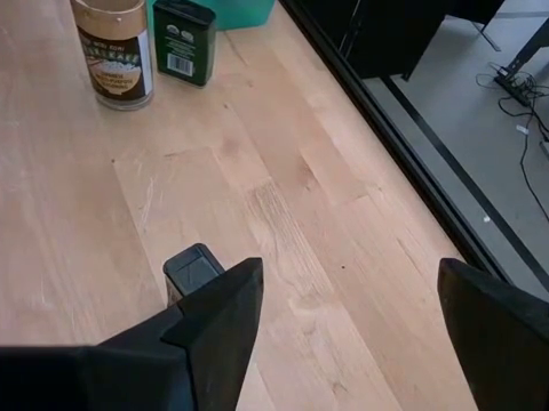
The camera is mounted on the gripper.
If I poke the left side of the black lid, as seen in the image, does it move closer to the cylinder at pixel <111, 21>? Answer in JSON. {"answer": "no"}
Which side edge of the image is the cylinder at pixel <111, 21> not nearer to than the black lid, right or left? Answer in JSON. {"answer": "right"}
